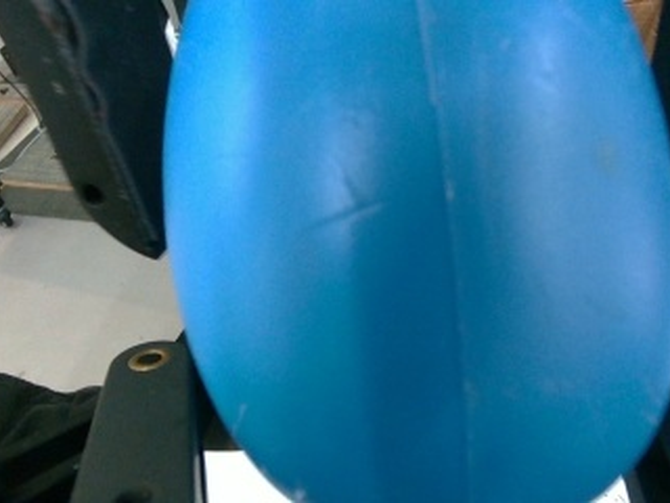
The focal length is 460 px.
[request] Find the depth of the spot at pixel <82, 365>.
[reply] about 41.8 inches
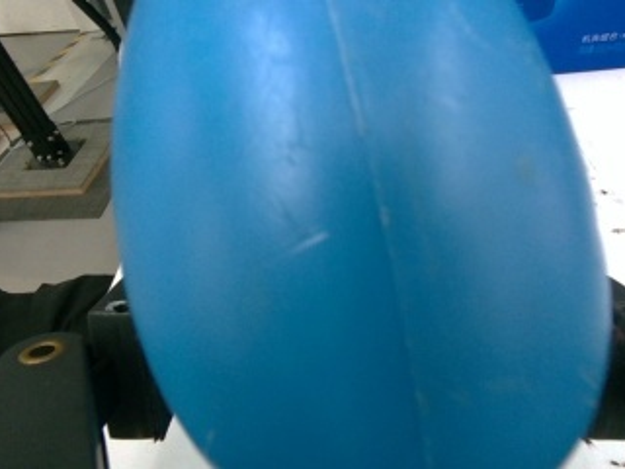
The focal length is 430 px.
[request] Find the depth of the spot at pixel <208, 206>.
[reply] about 2.1 inches
